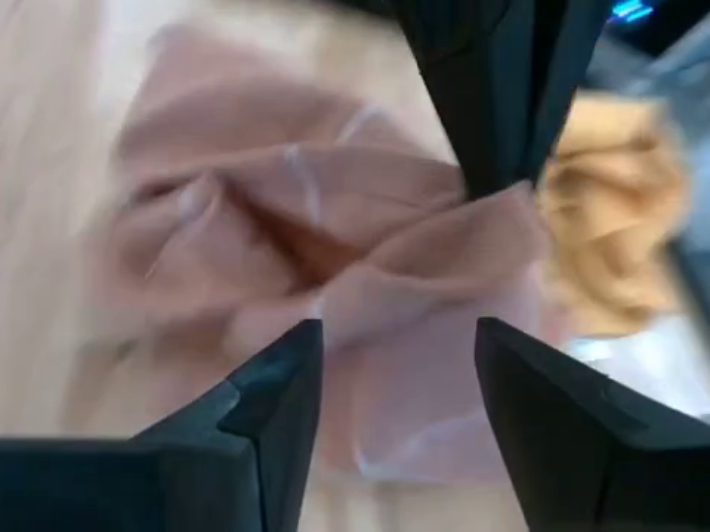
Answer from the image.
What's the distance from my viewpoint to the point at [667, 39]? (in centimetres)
296.0

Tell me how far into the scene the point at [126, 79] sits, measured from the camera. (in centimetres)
36.9

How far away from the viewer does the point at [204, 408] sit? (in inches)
2.6

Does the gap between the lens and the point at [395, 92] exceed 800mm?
No.

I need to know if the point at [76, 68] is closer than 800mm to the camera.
Yes.

